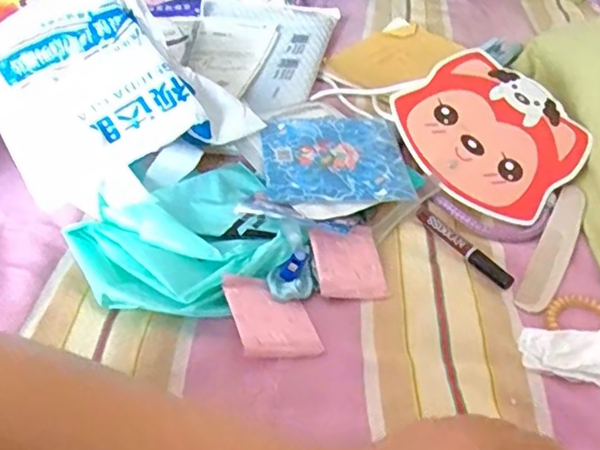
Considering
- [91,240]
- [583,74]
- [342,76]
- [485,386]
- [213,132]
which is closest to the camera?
[485,386]

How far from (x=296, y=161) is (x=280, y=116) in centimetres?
8.2

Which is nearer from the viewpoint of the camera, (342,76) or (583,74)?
(583,74)

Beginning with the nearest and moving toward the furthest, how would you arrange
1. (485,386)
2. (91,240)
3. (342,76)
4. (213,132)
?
(485,386), (91,240), (213,132), (342,76)

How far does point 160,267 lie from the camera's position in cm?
42.7

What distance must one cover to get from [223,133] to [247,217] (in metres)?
0.088

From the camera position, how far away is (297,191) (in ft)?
1.575

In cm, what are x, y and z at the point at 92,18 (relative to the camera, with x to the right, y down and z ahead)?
(-15.5, -15.4, 44.1)

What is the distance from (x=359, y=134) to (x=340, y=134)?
0.018m

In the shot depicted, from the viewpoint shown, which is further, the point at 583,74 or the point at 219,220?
the point at 583,74

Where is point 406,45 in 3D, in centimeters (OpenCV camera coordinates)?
(14.0, -23.5, 77.6)

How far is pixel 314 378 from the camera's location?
380 millimetres

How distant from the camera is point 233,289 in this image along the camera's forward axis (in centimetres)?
41.4

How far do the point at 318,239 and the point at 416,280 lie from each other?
0.083 metres

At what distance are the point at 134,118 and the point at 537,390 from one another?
13.80 inches

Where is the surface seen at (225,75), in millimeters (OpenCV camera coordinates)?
(-81, -162, 644)

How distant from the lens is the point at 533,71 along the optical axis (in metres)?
0.708

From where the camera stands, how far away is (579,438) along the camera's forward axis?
370 mm

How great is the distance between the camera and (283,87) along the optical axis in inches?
24.80

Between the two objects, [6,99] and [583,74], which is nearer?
[6,99]

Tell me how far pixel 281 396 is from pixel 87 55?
281 millimetres

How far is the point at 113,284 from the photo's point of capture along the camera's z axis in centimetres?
41.3

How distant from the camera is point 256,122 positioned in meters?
0.530
